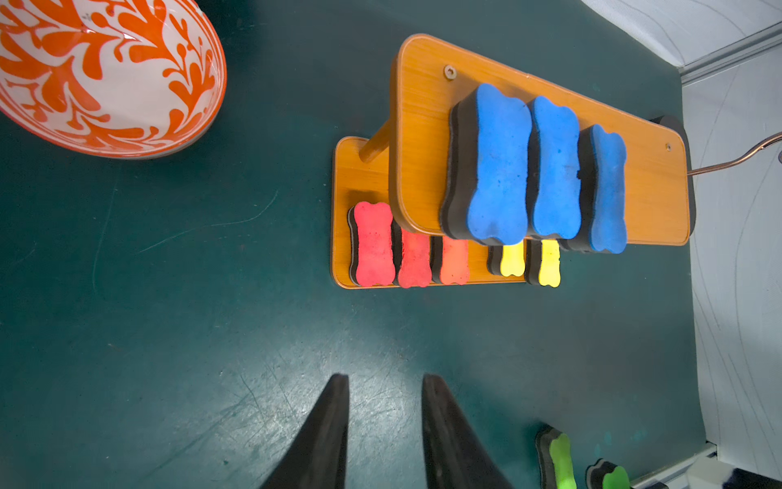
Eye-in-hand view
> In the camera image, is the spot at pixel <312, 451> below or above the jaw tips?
In the camera image, the spot at pixel <312, 451> is below the jaw tips.
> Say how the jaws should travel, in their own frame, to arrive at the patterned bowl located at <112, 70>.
In the end effector's own frame, reaching the patterned bowl located at <112, 70> takes a move of 18.6 cm left, 9.9 cm up and 15.1 cm forward.
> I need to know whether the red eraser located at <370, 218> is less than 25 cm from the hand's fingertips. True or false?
True
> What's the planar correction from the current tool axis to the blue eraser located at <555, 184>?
8.8 cm right and 4.6 cm up in the tool frame.
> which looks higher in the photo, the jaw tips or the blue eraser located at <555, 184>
The blue eraser located at <555, 184> is higher in the photo.
